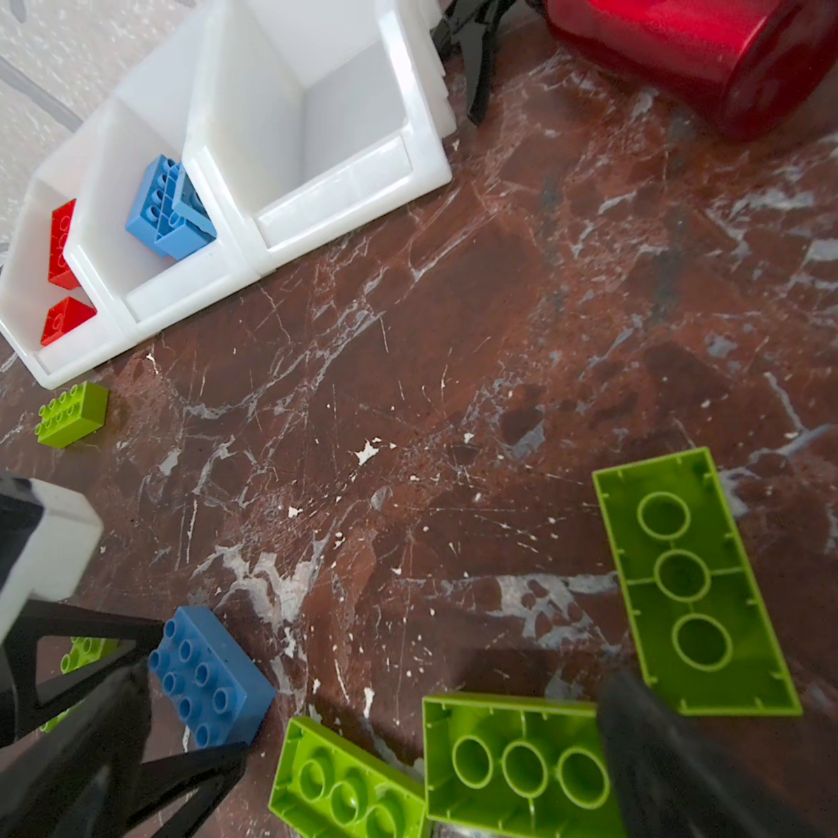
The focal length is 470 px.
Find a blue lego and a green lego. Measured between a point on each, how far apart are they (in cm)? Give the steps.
Blue lego: pixel (218, 691), depth: about 20.8 cm
Green lego: pixel (74, 414), depth: about 36.8 cm
Difference across the image: about 20.0 cm
Depth difference = 36.8 - 20.8 = 16.0 cm
Straight-line distance = sqrt(difference across the image^2 + depth difference^2) = sqrt(20.0^2 + 16.0^2) = 25.6 cm
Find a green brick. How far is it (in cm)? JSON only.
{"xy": [712, 661], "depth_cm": 12.4}
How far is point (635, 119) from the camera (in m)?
0.205
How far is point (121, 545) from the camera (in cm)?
31.7
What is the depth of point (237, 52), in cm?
28.5
